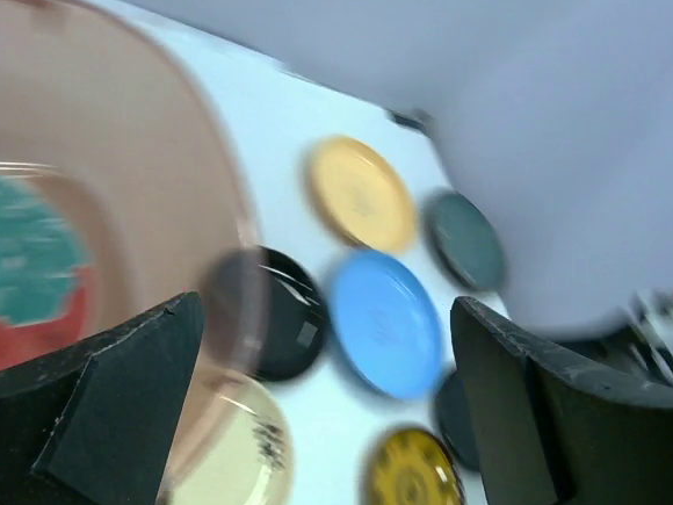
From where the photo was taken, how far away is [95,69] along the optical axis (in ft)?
1.084

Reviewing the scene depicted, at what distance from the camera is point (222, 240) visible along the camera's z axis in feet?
1.090

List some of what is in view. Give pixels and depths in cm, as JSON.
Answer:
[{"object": "blue plate", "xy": [384, 319], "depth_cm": 60.9}, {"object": "bin wall", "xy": [152, 180], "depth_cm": 37.7}]

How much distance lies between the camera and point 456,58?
2.865 feet

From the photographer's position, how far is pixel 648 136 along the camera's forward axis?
731 millimetres

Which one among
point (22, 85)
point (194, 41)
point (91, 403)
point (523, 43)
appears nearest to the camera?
point (91, 403)

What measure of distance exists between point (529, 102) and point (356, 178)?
1.355ft

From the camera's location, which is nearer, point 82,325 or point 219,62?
point 82,325

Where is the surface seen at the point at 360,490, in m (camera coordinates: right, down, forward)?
(0.025, 0.248, 0.472)

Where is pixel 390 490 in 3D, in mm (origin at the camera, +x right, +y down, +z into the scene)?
(59, 259, 491)

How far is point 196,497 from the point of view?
0.365 meters

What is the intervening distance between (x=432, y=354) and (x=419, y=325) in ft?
0.149

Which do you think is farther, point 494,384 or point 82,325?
point 82,325

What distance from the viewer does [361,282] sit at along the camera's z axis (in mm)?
608

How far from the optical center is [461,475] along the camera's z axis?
57.3 centimetres

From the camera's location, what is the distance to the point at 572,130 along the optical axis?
32.00 inches

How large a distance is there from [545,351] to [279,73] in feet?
2.293

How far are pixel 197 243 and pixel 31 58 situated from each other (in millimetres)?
168
